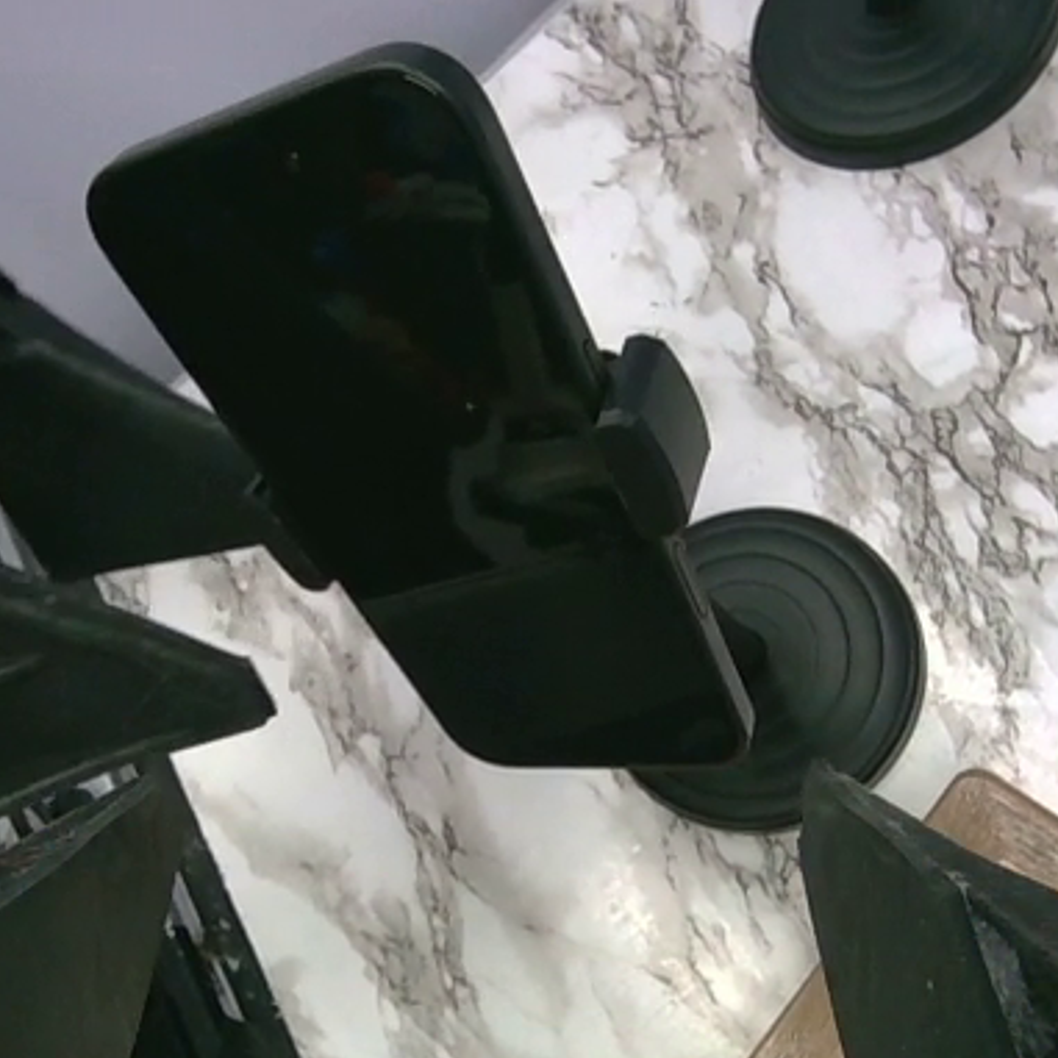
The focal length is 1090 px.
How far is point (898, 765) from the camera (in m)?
0.352
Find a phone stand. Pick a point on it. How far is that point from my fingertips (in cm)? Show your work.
Where the fingertips would meet: at (484, 800), depth ≈ 14.9 cm
Phone stand: at (870, 73), depth ≈ 39.4 cm
Forward = object depth − fingertip depth = 39.4 − 14.9 = 24.5 cm
Right of the fingertips ≈ 13.0 cm
Down from the fingertips ≈ -23.2 cm
Distance = √(forward² + right² + down²) = √(24.5² + 13.0² + (-23.2)²) = 36.2 cm
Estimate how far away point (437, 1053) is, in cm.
40.2
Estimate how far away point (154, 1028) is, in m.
0.454
